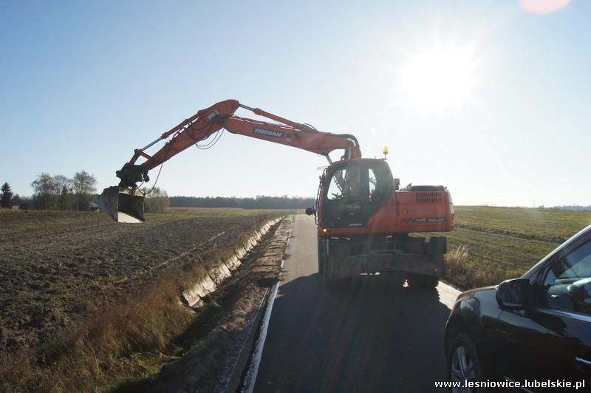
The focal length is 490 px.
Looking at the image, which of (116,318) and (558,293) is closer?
(558,293)

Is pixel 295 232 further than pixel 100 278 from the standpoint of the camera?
Yes

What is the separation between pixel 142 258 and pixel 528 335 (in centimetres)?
1579

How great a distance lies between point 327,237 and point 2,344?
7.03m

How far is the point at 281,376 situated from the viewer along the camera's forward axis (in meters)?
5.54

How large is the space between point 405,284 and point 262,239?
19206 millimetres

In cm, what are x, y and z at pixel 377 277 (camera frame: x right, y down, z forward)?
(224, 220, 1321)

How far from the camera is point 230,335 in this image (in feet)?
24.1

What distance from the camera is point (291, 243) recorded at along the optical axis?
25.2m

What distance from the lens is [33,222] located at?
4456cm

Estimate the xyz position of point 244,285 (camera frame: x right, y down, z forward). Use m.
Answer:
(-1.26, 2.23, 12.16)

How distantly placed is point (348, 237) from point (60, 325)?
21.6ft

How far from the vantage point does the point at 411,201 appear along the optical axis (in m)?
11.1

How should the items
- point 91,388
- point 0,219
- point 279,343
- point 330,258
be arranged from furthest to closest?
point 0,219
point 330,258
point 279,343
point 91,388

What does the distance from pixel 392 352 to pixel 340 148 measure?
8611 millimetres

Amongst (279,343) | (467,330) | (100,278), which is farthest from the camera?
(100,278)

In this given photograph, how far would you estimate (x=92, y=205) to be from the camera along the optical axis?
7781 cm

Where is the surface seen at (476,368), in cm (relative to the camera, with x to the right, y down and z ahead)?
(146, 138, 392)

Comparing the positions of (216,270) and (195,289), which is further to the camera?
(216,270)

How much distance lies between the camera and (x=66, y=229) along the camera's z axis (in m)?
36.8

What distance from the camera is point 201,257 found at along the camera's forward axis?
17.0 m

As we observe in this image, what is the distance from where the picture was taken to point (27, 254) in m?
18.4

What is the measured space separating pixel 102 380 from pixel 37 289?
22.0ft
